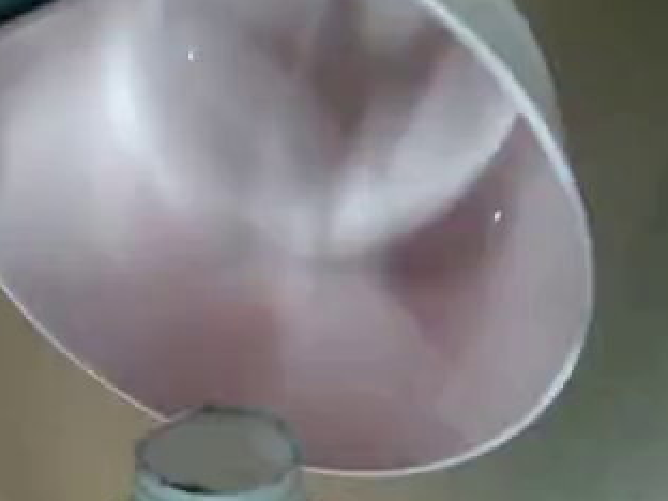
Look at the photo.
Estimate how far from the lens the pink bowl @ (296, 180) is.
Maybe 19.9 centimeters.

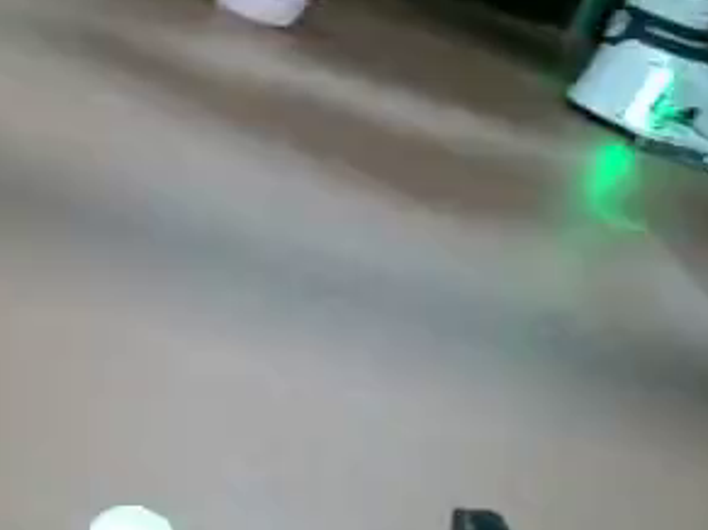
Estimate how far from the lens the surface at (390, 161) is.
Maybe 82.9 centimeters.

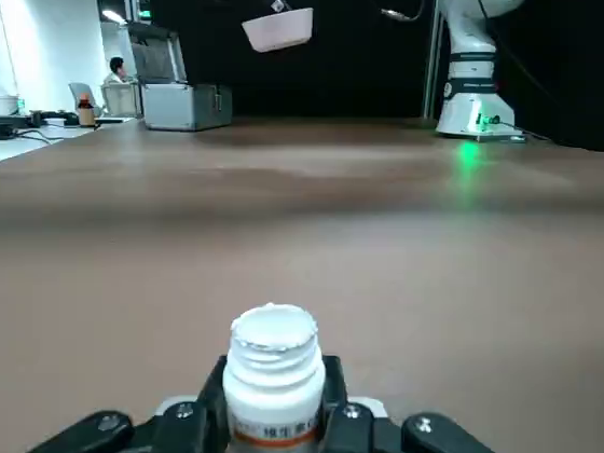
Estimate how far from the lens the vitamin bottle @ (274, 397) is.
Maybe 12.1 centimeters.

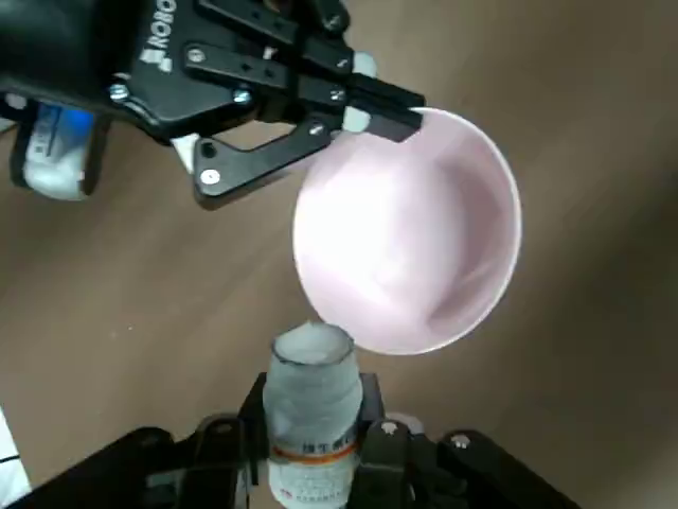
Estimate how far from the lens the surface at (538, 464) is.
Maybe 32.3 centimeters.

